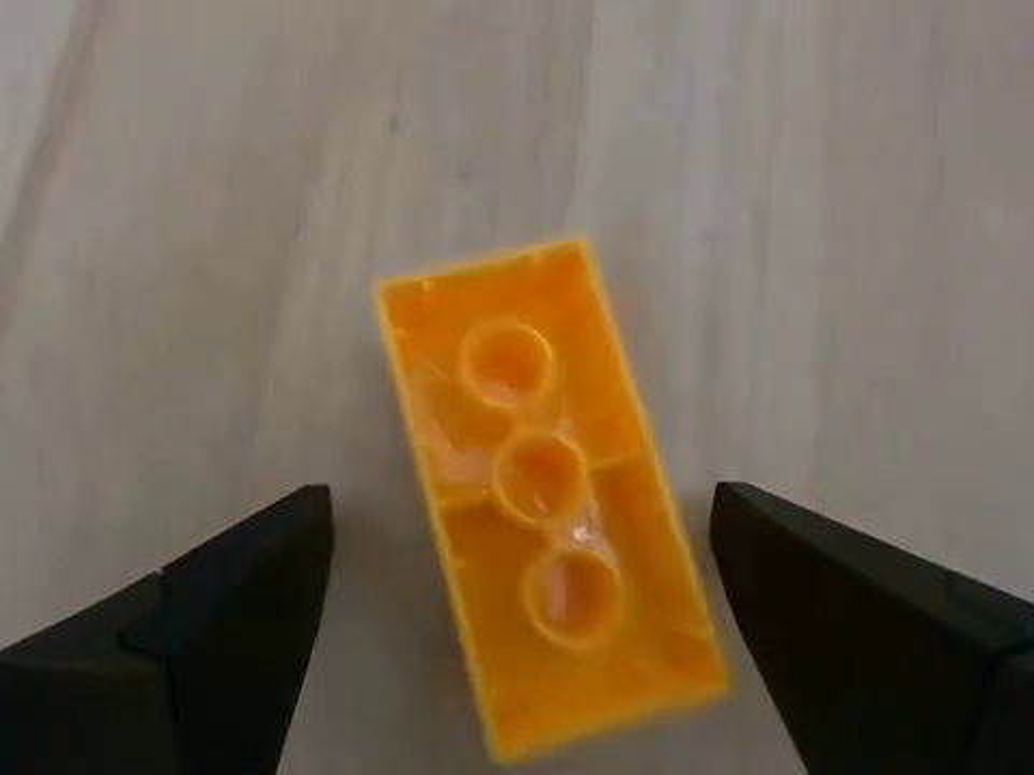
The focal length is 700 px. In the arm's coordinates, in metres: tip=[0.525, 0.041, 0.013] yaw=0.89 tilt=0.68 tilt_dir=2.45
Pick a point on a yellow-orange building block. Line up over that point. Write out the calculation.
Yellow-orange building block: pixel (546, 496)
Spot straight below the gripper: (516, 509)
Gap right in the picture ≈ 0.003 m
Gap up in the picture ≈ 0.000 m
Picture right, in the arm's axes = (cos(yaw), sin(yaw)) = (cos(0.89), sin(0.89)) = (0.629, 0.777)
Picture up, in the arm's axes = (-sin(yaw), cos(yaw)) = (-0.777, 0.629)
Move = gap right * picture right + gap up * picture up = 0.003 * (0.629, 0.777) + 0.000 * (-0.777, 0.629) = (0.002, 0.002) m
New position = tip + move = (0.525, 0.041) + (0.002, 0.002) = (0.527, 0.043) m
Distance to move = sqrt(0.002^2 + 0.002^2) = 0.003 m
Already lined up (within 0.02 m)? 0.003 < 0.02, so yes
